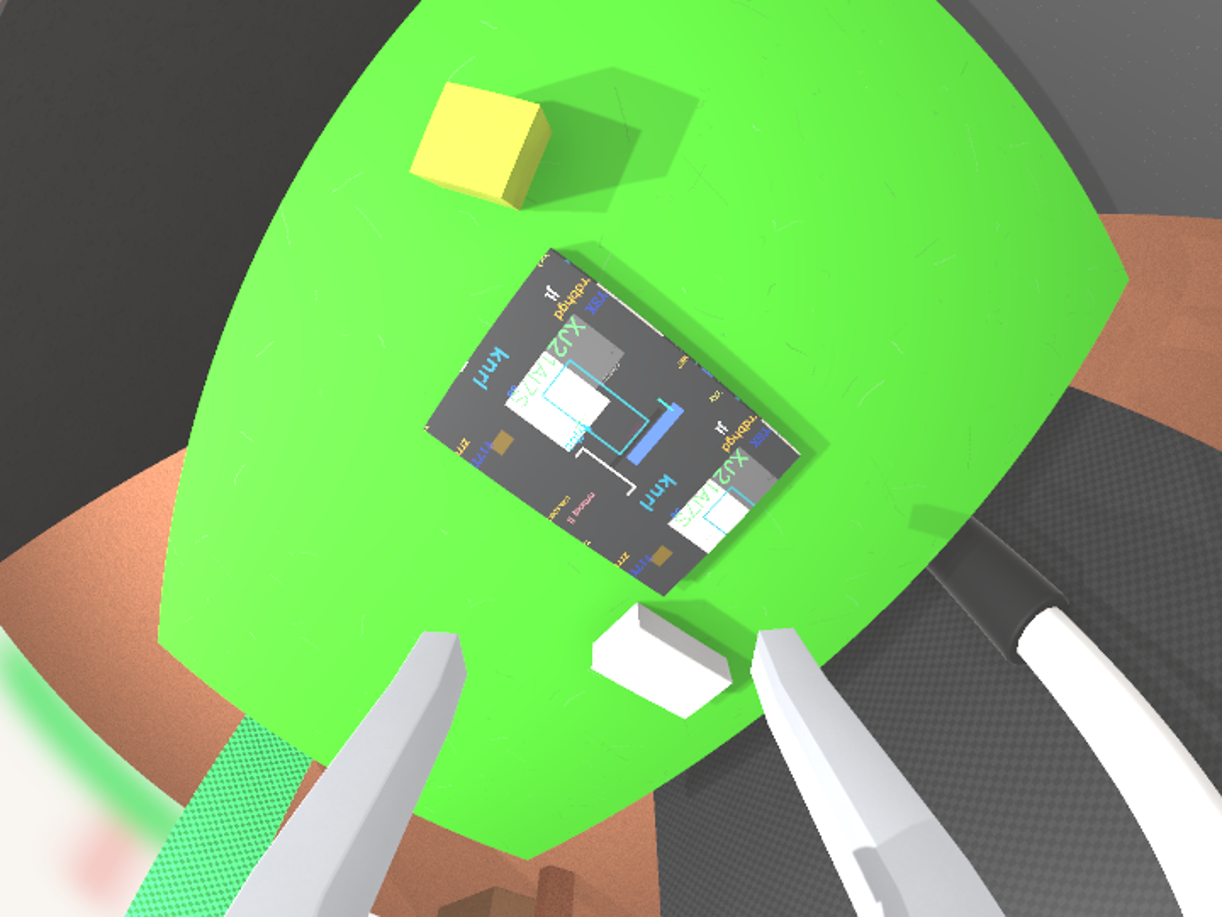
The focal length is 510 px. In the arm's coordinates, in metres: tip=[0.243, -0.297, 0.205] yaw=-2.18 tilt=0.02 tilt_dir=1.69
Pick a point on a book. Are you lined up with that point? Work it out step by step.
Book: at (608, 427)
Where the gripper would land: (612, 428)
Offset right in the picture ≈ -0.002 m
Offset up in the picture ≈ 0.001 m
Picture right, in the arm's axes = (cos(yaw), sin(yaw)) = (cos(-2.18), sin(-2.18)) = (-0.572, -0.820)
Picture up, in the arm's axes = (-sin(yaw), cos(yaw)) = (0.820, -0.572)
Move = offset right × picture right + offset up × picture up = -0.002 × (-0.572, -0.820) + 0.001 × (0.820, -0.572) = (0.002, 0.001) m
Target = tip + move = (0.243, -0.297) + (0.002, 0.001) = (0.245, -0.296) m
Distance to move = √(0.002² + 0.001²) = 0.002 m
Lined up (within 0.02 m)? 0.002 < 0.02, so yes
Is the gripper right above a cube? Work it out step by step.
Cube: at (482, 145)
Where the gripper would land: (612, 428)
Offset right in the picture ≈ -0.062 m
Offset up in the picture ≈ 0.157 m
Picture right, in the arm's axes = (cos(yaw), sin(yaw)) = (cos(-2.18), sin(-2.18)) = (-0.572, -0.820)
Picture up, in the arm's axes = (-sin(yaw), cos(yaw)) = (0.820, -0.572)
Move = offset right × picture right + offset up × picture up = -0.062 × (-0.572, -0.820) + 0.157 × (0.820, -0.572) = (0.164, -0.039) m
Target = tip + move = (0.243, -0.297) + (0.164, -0.039) = (0.407, -0.336) m
Distance to move = √(0.164² + (-0.039)²) = 0.169 m
Lined up (within 0.02 m)? 0.169 ≥ 0.02, so no
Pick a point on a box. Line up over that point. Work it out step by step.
Box: at (661, 663)
Where the gripper would land: (612, 428)
Offset right in the picture ≈ 0.035 m
Offset up in the picture ≈ -0.169 m
Picture right, in the arm's axes = (cos(yaw), sin(yaw)) = (cos(-2.18), sin(-2.18)) = (-0.572, -0.820)
Picture up, in the arm's axes = (-sin(yaw), cos(yaw)) = (0.820, -0.572)
Move = offset right × picture right + offset up × picture up = 0.035 × (-0.572, -0.820) + (-0.169) × (0.820, -0.572) = (-0.159, 0.068) m
Target = tip + move = (0.243, -0.297) + (-0.159, 0.068) = (0.084, -0.229) m
Distance to move = √((-0.159)² + 0.068²) = 0.173 m
Already lined up (within 0.02 m)? 0.173 ≥ 0.02, so no
